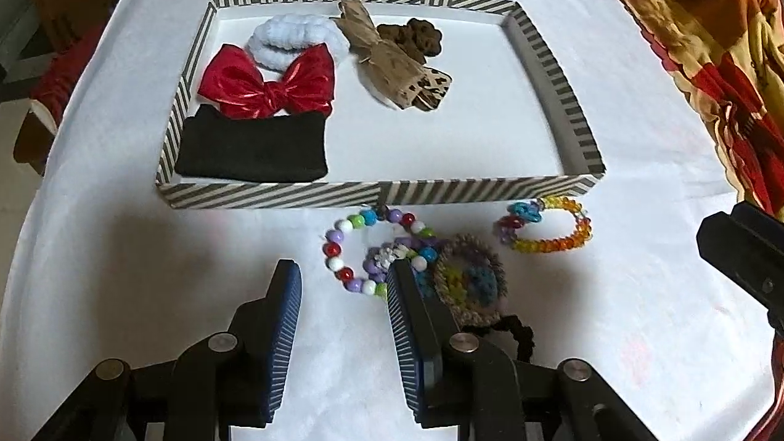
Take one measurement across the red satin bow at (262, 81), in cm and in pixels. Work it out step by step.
Physical size: about 10.5 cm
Endpoints: (201, 81), (334, 81)
Size in pixels = 334 - 201 = 133 px
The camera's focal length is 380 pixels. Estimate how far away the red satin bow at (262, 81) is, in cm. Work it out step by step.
Distance = focal length * physical size / size in pixels = 380 * 10.5 / 133 = 30.0 cm
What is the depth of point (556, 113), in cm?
30.6
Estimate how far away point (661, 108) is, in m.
0.348
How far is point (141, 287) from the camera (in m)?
0.221
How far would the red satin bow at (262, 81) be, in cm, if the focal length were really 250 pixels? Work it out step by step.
Distance = focal length * physical size / size in pixels = 250 * 10.5 / 133 = 19.7 cm
